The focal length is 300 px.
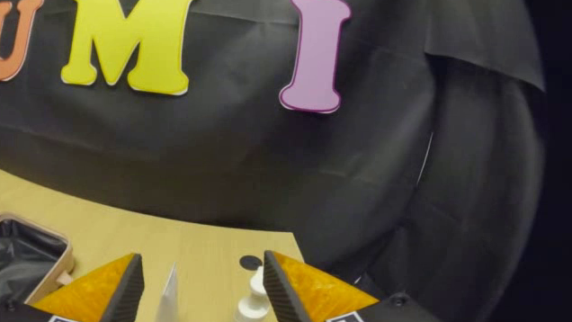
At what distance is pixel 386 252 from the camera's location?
96.0 cm

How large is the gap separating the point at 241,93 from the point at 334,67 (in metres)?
0.23

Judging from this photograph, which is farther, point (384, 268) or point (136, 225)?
point (384, 268)

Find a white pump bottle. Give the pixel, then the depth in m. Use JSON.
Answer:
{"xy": [247, 316], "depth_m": 0.354}

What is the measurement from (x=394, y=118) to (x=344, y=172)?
0.21 meters

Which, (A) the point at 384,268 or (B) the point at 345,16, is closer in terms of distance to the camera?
(B) the point at 345,16

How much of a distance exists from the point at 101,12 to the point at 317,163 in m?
0.69

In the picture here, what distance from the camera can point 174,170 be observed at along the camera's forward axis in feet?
2.30

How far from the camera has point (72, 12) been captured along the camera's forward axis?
1.643 feet

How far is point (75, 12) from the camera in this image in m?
0.50

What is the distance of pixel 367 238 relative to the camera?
0.89 metres

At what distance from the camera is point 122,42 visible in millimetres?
564

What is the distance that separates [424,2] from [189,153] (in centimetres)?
78.8

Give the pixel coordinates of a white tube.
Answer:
(167,305)

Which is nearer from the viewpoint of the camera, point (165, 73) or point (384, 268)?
point (165, 73)

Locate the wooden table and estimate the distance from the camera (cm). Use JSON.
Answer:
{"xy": [130, 233], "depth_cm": 63.8}

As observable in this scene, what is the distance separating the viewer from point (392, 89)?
0.72m

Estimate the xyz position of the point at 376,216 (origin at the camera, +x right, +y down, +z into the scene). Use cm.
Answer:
(28.5, 18.6, 86.7)

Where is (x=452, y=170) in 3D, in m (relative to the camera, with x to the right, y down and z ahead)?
(0.495, 0.033, 0.762)

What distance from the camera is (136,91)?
618mm
